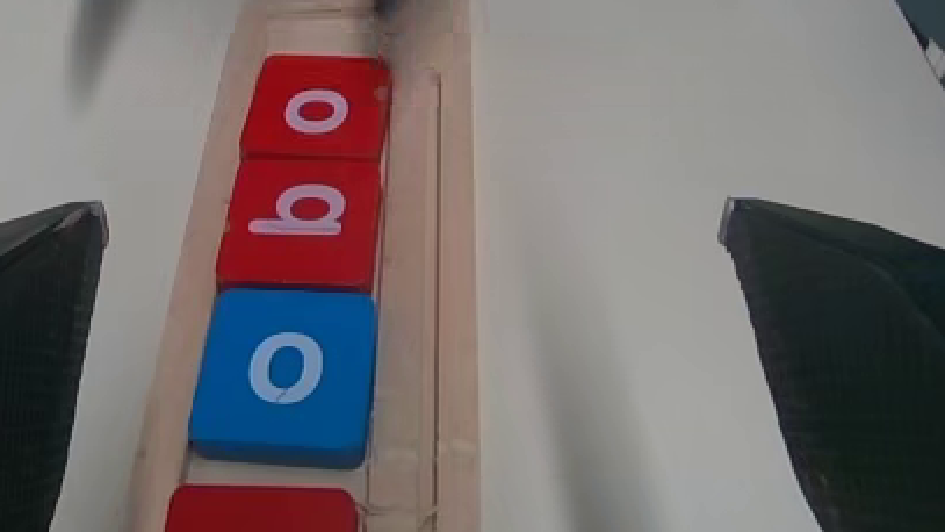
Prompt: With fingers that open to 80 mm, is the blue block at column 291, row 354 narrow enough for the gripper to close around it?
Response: yes

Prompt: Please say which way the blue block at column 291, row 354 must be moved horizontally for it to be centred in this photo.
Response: right

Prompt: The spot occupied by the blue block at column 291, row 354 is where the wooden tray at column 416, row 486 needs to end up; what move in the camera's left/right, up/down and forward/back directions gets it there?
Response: left by 22 mm, up by 20 mm, forward by 11 mm

